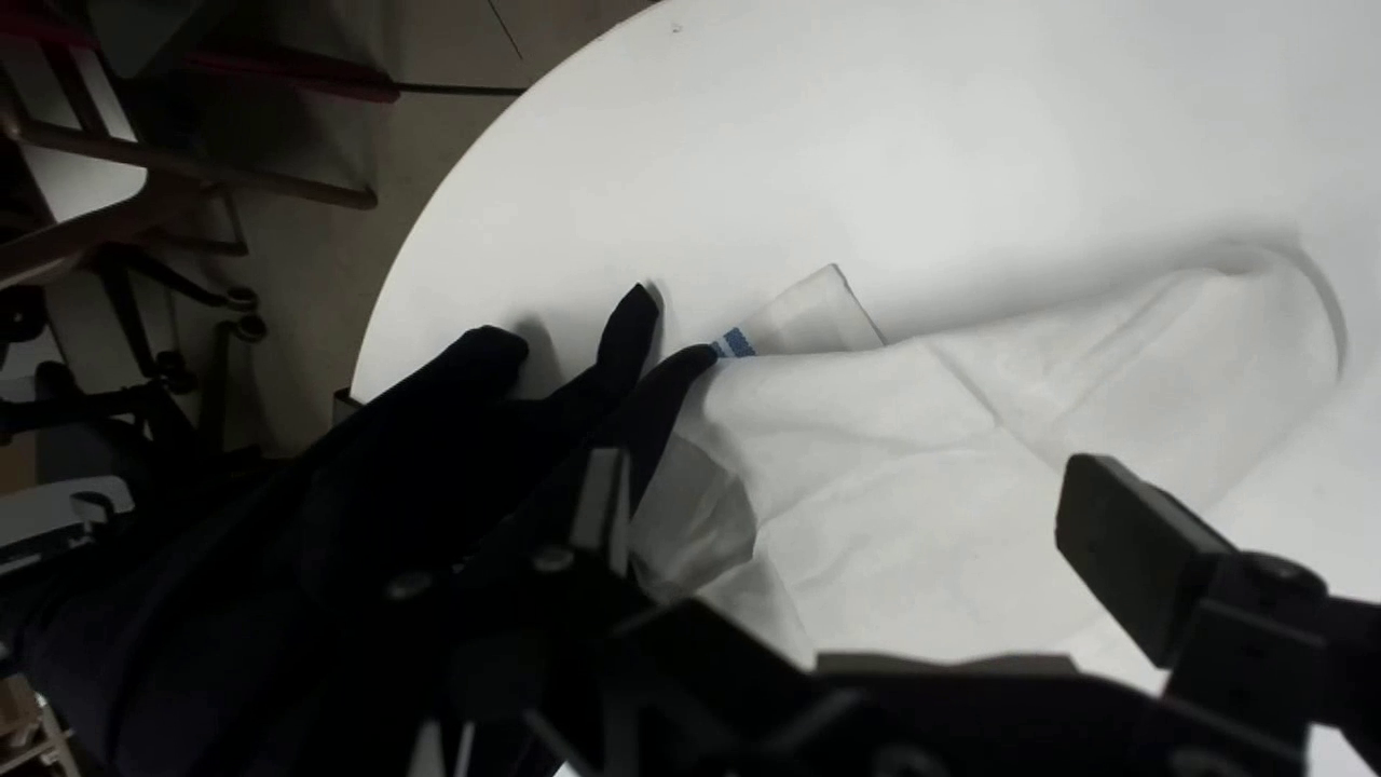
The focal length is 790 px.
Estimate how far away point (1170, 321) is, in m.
0.30
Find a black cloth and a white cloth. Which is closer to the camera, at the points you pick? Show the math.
Black cloth: at (218, 645), depth ≈ 32.4 cm
White cloth: at (846, 514), depth ≈ 40.3 cm
Comparison: 32.4 < 40.3
Answer: black cloth
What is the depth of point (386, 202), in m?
1.65
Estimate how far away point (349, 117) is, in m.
1.63
